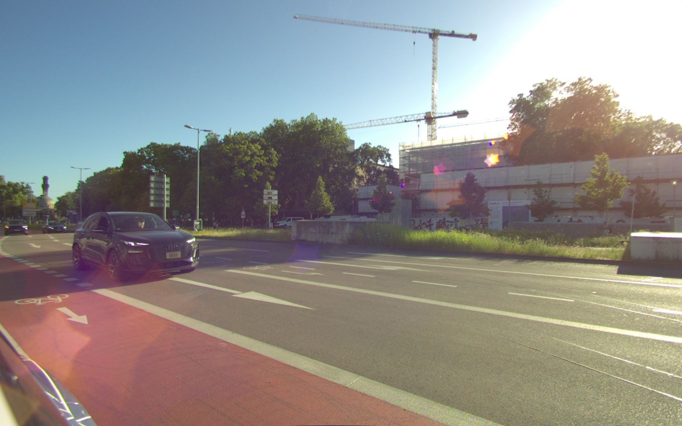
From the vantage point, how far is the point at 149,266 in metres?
8.74

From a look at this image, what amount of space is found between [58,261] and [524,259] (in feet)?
52.1

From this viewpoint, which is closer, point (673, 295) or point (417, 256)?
point (673, 295)

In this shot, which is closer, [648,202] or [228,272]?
[228,272]

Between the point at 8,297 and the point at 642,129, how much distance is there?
61543mm

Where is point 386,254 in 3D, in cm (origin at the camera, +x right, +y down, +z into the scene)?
(193, 155, 1330)

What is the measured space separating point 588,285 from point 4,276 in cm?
1422

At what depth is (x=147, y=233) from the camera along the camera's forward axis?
369 inches

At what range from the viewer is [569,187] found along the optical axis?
42.3 metres

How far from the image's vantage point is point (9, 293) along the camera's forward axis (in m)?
7.31

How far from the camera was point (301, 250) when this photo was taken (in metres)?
15.5

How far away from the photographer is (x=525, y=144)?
55121 mm

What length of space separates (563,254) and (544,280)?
423 cm

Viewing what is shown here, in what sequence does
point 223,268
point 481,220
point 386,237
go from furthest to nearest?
point 481,220
point 386,237
point 223,268

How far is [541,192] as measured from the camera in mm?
40923

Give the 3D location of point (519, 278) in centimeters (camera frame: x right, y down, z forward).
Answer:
(412, 145, 795)

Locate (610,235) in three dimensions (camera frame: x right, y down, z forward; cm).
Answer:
(1867, 158, 2407)

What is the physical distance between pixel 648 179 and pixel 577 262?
3760 centimetres

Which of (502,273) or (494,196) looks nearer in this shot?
(502,273)

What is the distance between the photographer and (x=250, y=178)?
2409 inches

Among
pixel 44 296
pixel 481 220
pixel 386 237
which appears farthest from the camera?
pixel 481 220

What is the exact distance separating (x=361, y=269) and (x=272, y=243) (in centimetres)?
1044

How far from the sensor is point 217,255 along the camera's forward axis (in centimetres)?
1409
